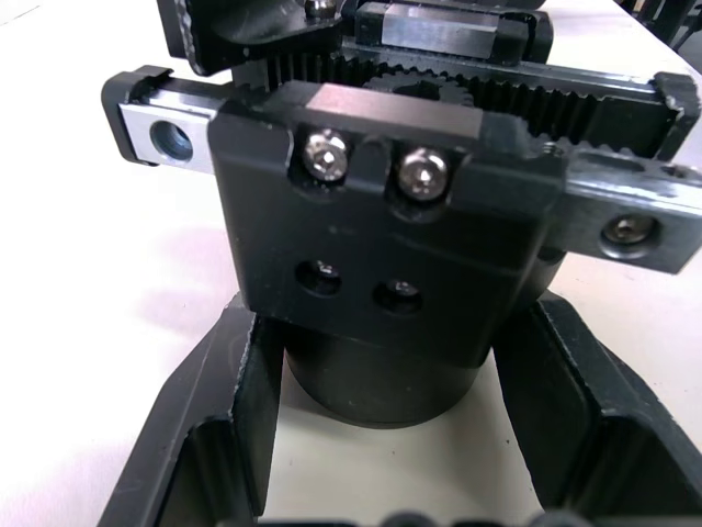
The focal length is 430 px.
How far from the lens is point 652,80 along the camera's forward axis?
0.062 metres

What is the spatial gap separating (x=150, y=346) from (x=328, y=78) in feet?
0.232

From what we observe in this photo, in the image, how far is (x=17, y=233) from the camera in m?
0.122

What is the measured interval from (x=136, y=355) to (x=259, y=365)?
1.77 inches

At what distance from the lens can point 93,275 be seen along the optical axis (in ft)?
0.367

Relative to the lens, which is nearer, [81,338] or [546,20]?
[546,20]

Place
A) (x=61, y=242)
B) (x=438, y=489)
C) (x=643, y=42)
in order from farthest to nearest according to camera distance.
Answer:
(x=643, y=42), (x=61, y=242), (x=438, y=489)

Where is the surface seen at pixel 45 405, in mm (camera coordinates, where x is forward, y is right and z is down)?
(87, -63, 30)

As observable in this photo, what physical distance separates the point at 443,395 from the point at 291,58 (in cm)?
6.4

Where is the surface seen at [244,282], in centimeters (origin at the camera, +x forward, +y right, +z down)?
(5.8, -1.5, 0.3)

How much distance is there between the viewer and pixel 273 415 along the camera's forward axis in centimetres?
7.5

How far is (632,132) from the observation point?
2.40 inches

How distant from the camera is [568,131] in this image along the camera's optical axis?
0.064 m

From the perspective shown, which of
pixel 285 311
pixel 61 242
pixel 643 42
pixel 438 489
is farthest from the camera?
pixel 643 42

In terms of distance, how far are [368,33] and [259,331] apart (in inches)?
1.96

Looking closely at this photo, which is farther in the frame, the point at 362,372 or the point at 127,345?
the point at 127,345

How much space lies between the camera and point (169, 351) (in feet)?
0.318

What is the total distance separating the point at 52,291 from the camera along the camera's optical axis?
108 mm

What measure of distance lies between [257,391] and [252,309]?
0.045ft

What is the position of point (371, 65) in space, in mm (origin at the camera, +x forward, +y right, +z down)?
(65, 3, -29)

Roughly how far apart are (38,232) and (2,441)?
0.063 metres

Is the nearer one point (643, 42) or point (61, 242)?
point (61, 242)

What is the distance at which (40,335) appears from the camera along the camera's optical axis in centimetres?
9.9
